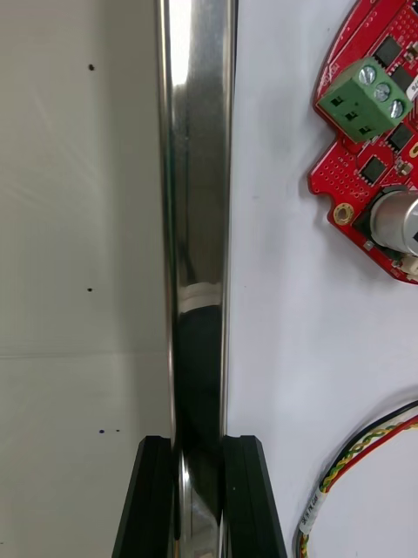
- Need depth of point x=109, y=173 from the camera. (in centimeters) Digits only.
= 10.1
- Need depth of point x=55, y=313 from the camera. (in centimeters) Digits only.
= 11.4
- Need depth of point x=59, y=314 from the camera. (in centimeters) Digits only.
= 11.4
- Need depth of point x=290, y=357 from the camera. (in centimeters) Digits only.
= 13.6
